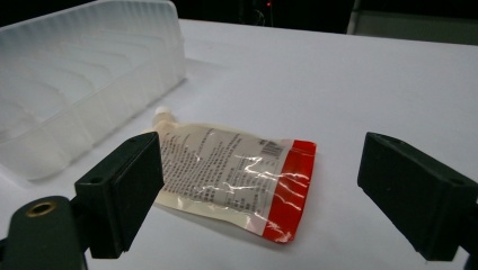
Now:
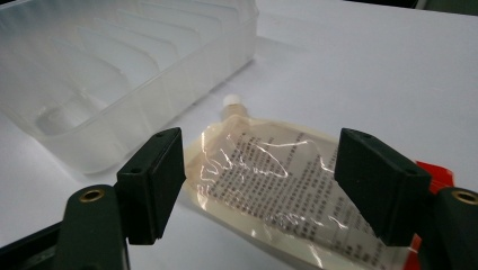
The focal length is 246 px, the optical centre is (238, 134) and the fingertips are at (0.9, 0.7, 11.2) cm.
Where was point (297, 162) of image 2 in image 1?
[206, 149]
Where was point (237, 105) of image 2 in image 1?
[165, 113]
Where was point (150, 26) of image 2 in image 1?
[89, 55]
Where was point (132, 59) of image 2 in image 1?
[71, 81]
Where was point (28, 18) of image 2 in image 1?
out of view
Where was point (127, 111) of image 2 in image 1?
[67, 123]
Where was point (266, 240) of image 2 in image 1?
[179, 207]
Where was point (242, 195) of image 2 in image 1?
[165, 179]
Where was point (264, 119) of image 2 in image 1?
[189, 123]
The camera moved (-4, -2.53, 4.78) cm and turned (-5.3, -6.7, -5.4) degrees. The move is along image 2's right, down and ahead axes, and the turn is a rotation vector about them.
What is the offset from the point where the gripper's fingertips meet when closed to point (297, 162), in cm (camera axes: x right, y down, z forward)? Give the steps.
Match in image 1: (206, 149)
Lens distortion: small
Without the rotation = (206, 149) rotated by (5.3, 6.7, 5.4) degrees = (235, 125)
Parallax in x = 235 - 297 = -62 px
Pixels from centre = 235 - 238 = -3 px
Depth = (focal length × move right - pixels from centre × move ahead) / parallax = (246 × (-4) - (-3) × 4.78) / (-62) = (-984 - (-14.34)) / (-62) = -969.66 / (-62) = 15.6 cm
Right of the camera = (x - centre x) × depth / focal length = (297 - 238) × 15.6 / 246 = 3.7 cm
Down from the camera = (y - centre y) × depth / focal length = (162 - 134) × 15.6 / 246 = 1.8 cm
From the fingertips = (right, down, depth) - fingertips = (3.7, 1.8, 15.6) - (0.9, 0.7, 11.2) = (2.8, 1.1, 4.4) cm
Between the fingers? no
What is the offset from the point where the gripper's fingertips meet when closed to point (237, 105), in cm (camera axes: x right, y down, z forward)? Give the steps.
Match in image 1: (165, 113)
Lens distortion: small
Without the rotation = (165, 113) rotated by (5.3, 6.7, 5.4) degrees = (198, 85)
Parallax in x = 198 - 237 = -39 px
Pixels from centre = 198 - 238 = -40 px
Depth = (focal length × move right - pixels from centre × move ahead) / parallax = (246 × (-4) - (-40) × 4.78) / (-39) = (-984 - (-191.2)) / (-39) = -792.8 / (-39) = 20.3 cm
Right of the camera = (x - centre x) × depth / focal length = (237 - 238) × 20.3 / 246 = -0.1 cm
Down from the camera = (y - centre y) × depth / focal length = (105 - 134) × 20.3 / 246 = -2.4 cm
From the fingertips = (right, down, depth) - fingertips = (-0.1, -2.4, 20.3) - (0.9, 0.7, 11.2) = (-1.0, -3.1, 9.1) cm
Between the fingers? no
